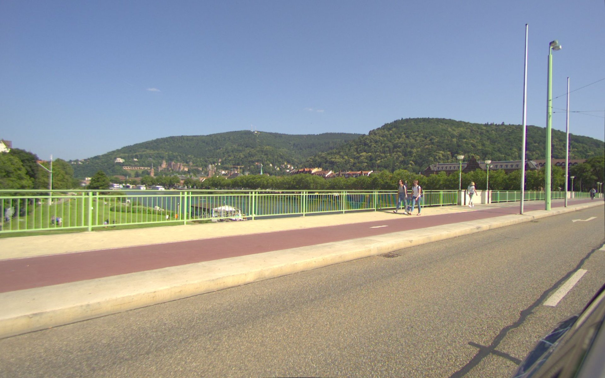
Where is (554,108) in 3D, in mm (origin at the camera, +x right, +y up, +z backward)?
(16858, 4856, -20618)

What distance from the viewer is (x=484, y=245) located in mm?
8276

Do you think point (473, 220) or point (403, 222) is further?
point (473, 220)

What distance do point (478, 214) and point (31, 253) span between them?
54.1 feet

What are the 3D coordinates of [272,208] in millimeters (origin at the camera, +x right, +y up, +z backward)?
(-980, -828, -11759)

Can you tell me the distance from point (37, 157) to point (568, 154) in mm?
102600

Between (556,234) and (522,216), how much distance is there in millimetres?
4851

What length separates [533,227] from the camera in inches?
480

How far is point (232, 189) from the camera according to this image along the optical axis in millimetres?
10627

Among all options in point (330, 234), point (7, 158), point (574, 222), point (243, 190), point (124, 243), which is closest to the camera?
point (124, 243)

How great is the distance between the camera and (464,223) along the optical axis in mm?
11614

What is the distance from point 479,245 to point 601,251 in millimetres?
2634

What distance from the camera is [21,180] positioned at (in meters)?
65.8

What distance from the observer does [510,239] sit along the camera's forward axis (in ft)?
30.9

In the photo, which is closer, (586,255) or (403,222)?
(586,255)

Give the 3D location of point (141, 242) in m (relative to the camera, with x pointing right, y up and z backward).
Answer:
(-3.43, -1.20, -6.86)

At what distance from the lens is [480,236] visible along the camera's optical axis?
9.92 m

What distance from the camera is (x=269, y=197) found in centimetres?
1156

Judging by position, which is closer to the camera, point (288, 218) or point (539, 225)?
point (288, 218)

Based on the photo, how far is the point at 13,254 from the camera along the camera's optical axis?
558cm

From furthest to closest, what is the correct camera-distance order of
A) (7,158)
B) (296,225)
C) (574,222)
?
1. (7,158)
2. (574,222)
3. (296,225)

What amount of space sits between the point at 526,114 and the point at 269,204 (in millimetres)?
14898

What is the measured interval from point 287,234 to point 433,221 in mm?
6618
